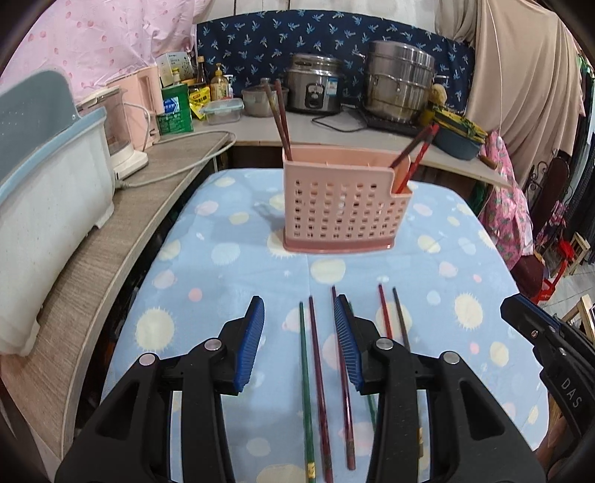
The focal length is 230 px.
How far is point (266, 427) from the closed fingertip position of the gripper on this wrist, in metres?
0.17

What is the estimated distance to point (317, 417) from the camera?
186 millimetres

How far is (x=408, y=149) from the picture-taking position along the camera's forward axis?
23.9 cm

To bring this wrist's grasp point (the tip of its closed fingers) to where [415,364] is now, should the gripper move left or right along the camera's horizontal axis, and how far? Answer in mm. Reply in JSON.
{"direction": "right", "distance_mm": 43}

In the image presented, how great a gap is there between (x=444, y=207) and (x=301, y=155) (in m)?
0.39

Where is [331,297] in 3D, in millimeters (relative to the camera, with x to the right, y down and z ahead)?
(44, 75, 296)

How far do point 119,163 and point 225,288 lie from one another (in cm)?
41.9

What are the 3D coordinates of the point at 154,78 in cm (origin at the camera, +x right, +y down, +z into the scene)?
(-37.8, -42.8, 39.5)

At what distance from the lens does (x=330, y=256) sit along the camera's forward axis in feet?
1.14

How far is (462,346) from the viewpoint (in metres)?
0.23

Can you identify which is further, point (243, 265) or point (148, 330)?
point (243, 265)

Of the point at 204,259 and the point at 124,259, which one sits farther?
the point at 204,259

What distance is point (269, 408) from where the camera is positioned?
19.4 centimetres

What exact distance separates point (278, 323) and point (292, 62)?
0.92 m

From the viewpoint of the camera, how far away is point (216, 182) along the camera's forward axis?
1.638 ft

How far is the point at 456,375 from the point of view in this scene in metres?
0.05

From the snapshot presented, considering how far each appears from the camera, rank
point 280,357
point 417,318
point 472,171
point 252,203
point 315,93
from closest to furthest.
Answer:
point 280,357, point 417,318, point 252,203, point 472,171, point 315,93

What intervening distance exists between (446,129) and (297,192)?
732 mm

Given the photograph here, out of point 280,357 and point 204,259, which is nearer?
point 280,357

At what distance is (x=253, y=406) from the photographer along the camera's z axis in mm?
193

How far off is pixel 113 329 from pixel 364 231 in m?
0.41

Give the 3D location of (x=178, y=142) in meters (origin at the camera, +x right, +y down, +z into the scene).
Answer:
(-0.339, -0.278, 0.539)

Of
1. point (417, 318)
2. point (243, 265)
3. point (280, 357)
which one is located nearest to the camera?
point (280, 357)

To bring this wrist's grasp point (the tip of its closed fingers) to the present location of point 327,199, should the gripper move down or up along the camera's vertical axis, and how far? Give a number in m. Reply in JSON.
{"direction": "up", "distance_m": 0.088}

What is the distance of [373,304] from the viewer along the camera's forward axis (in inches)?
11.36

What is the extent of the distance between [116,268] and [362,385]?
1.033 ft

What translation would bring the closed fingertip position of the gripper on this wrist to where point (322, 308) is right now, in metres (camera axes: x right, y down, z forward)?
(0.031, 0.052, 0.154)
